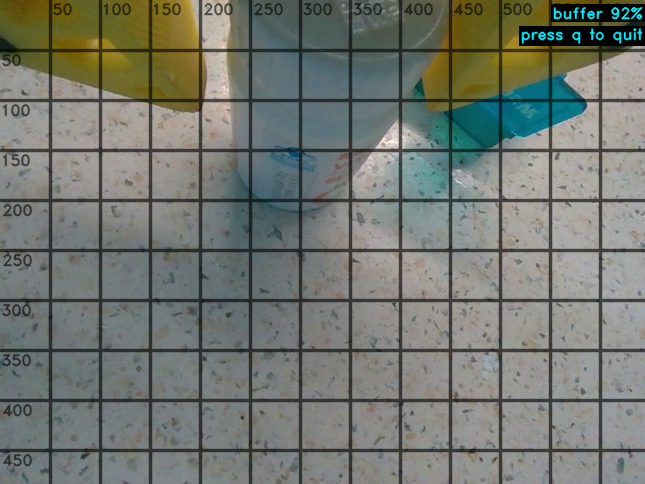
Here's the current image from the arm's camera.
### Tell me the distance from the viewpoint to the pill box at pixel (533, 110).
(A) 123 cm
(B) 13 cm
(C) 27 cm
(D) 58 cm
(B)

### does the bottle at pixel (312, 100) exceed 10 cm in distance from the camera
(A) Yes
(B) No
(B)

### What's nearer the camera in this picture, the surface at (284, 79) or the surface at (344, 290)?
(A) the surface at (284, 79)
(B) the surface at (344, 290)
(A)

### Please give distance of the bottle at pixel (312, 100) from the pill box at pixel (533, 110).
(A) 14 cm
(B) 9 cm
(B)

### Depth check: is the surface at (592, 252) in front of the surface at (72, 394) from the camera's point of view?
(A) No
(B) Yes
(A)

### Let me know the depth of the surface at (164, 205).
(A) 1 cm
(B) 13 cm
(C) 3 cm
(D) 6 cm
(B)

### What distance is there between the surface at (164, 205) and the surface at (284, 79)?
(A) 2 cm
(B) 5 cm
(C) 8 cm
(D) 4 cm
(C)

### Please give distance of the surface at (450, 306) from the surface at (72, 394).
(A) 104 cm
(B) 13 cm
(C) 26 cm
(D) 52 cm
(B)

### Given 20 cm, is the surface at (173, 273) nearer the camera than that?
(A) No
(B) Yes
(B)

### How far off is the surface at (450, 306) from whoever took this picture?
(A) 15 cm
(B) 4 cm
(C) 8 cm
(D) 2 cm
(A)

